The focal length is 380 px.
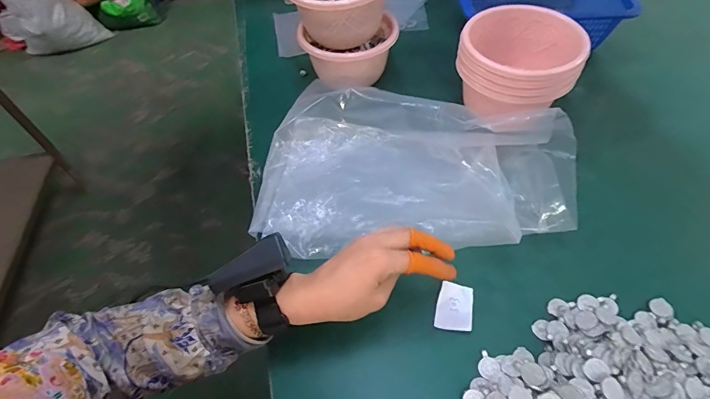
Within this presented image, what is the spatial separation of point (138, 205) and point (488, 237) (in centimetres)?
135.7

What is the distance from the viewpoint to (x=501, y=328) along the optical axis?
1.280 ft

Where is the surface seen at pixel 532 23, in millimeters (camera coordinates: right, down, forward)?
(244, -242, 529)

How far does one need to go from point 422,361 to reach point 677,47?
0.711 metres

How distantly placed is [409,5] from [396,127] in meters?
0.357

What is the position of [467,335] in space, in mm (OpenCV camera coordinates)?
(113, 137, 387)

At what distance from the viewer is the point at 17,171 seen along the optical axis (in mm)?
1299

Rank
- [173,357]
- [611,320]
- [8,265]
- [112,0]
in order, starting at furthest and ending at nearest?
[112,0] > [8,265] > [611,320] > [173,357]

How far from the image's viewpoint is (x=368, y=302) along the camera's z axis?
1.105 feet

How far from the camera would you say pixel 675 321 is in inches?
15.07

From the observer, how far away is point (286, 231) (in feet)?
1.494

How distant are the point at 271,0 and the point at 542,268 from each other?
737 millimetres

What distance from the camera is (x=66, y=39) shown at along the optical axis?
72.34 inches

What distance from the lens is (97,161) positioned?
148.8 centimetres

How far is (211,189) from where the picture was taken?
1.475 metres

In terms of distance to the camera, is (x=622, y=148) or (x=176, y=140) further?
(x=176, y=140)

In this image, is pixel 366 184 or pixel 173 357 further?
pixel 366 184

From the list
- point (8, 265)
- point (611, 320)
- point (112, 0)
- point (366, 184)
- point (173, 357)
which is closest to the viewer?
point (173, 357)

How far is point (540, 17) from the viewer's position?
0.520 m

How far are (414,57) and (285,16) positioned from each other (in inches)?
10.46

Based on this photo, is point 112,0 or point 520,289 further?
point 112,0

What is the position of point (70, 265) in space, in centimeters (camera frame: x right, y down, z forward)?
(-95.9, 22.1, 129.3)

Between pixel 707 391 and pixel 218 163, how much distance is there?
151.1 cm
